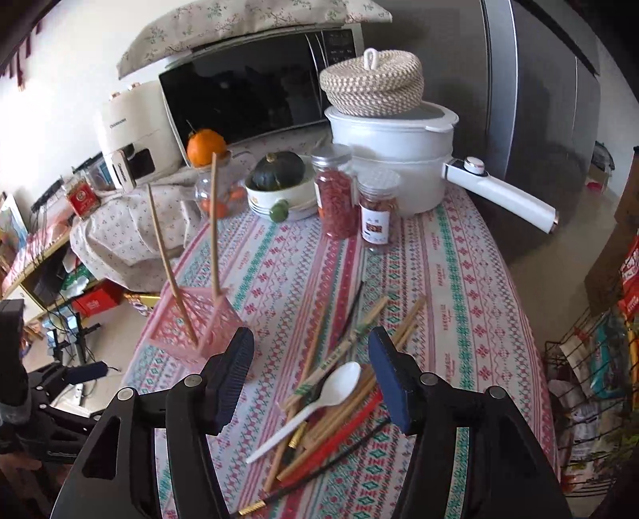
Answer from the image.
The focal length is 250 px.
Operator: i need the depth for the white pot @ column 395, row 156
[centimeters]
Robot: Around 31.7 centimeters.
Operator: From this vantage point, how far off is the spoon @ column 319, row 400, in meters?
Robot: About 0.229 meters.
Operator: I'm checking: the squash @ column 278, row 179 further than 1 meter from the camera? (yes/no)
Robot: no
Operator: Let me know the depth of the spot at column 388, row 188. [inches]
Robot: It's roughly 11.0 inches from the lens.
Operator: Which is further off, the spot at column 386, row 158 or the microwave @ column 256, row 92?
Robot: The microwave @ column 256, row 92 is more distant.
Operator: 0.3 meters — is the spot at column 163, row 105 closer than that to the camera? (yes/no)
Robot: no
